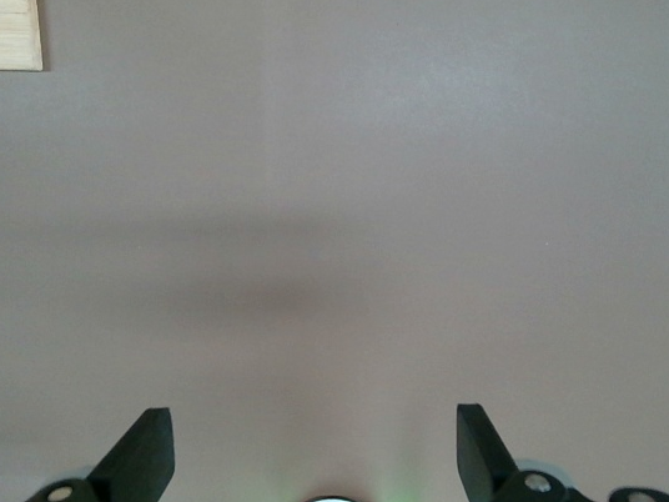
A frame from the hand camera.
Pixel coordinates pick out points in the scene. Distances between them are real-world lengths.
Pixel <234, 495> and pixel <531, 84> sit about 710 mm from each other.
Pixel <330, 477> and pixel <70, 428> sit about 388 mm from each other.
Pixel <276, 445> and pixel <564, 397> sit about 417 mm from each other.
